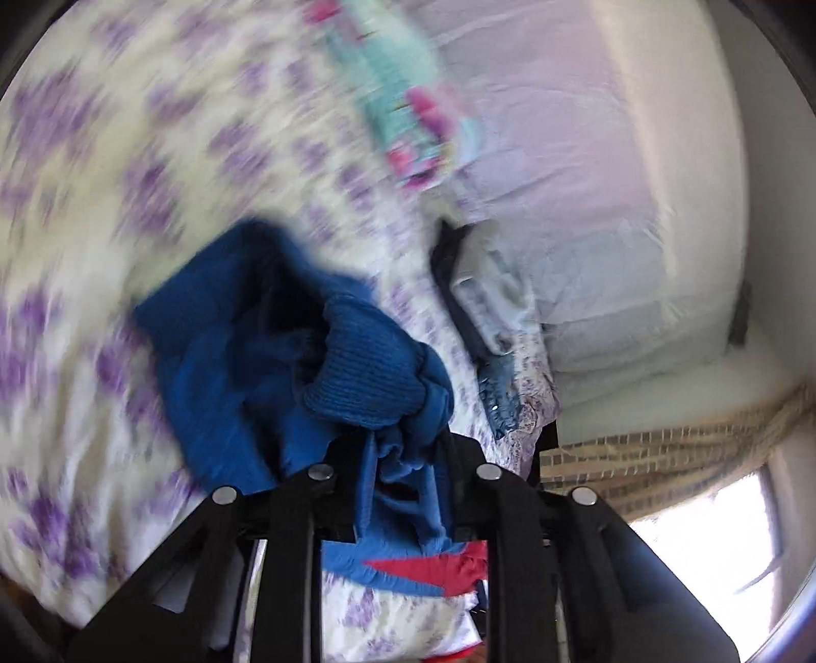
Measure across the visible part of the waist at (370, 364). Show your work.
Actual span ≈ 3.7 cm
Endpoints: (357, 425), (383, 312)
Span in the image = √((383 - 357)² + (425 - 312)²) = 116 px
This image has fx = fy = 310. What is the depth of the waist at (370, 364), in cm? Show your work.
Distance from the camera = focal length · actual span / span in the image = 310 · 3.7 / 116 = 9.9 cm
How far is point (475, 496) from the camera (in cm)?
7.4
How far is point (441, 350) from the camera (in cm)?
50.5
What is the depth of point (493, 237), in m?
0.57
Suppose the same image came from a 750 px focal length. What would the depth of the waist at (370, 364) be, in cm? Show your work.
Distance from the camera = focal length · actual span / span in the image = 750 · 3.7 / 116 = 23.9 cm
